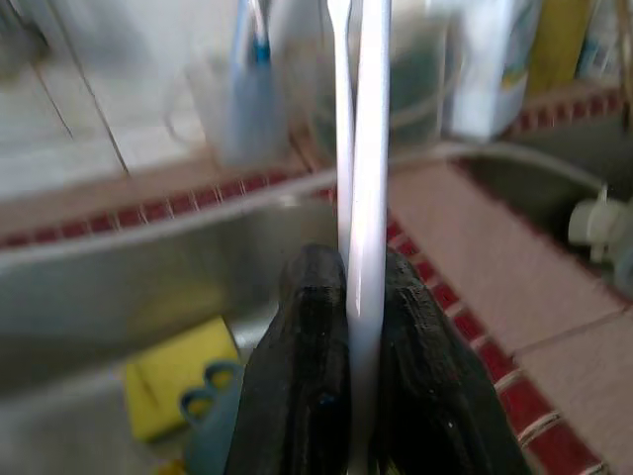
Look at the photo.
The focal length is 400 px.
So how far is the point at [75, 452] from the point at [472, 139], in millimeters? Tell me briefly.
The 3D distance between the point at [75, 452] and the point at [472, 139] comes to 401 mm.
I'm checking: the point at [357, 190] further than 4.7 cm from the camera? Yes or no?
yes
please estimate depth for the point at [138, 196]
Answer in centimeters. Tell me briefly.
In this image, the depth of the point at [138, 196] is roughly 31.3 cm.
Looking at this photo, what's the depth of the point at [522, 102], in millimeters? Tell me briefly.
The distance from the camera to the point at [522, 102] is 376 mm.
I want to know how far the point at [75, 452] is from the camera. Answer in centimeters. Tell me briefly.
The distance between the lens and the point at [75, 452] is 31.0 cm.
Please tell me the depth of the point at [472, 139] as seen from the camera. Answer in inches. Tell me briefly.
The point at [472, 139] is at a depth of 12.8 in.
